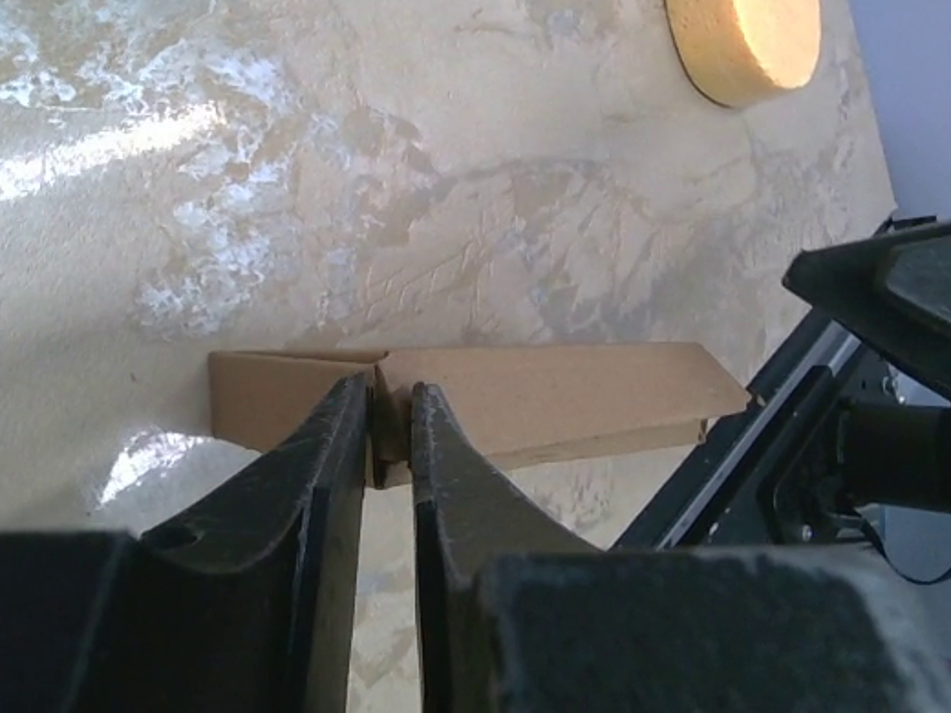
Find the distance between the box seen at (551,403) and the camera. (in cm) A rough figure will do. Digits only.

18

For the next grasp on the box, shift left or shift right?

right

